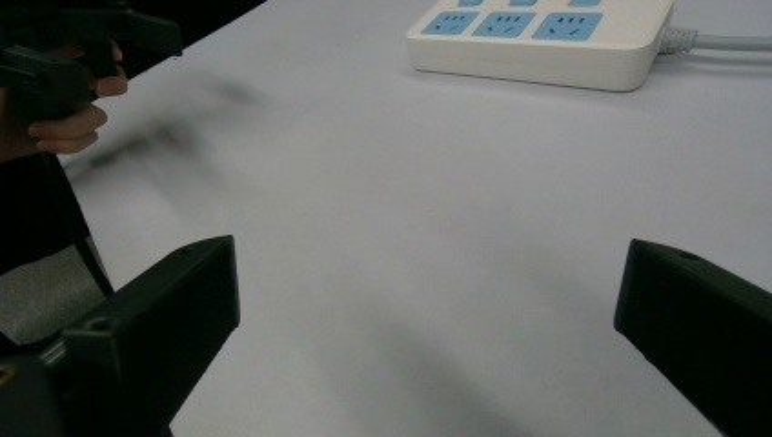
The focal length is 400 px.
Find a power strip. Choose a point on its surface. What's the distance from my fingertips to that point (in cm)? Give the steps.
Where the fingertips would meet: pixel (416, 241), depth ≈ 11.2 cm
Power strip: pixel (568, 42), depth ≈ 23.5 cm
Ahead = object depth − fingertip depth = 23.5 − 11.2 = 12.3 cm
Right of the fingertips ≈ 10.1 cm
Down from the fingertips ≈ -11.1 cm
Straight-line distance = √(ahead² + right² + down²) = √(12.3² + 10.1² + (-11.1)²) = 19.4 cm
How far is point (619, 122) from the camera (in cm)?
22.1
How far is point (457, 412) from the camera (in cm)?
15.1
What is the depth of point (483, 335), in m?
0.167
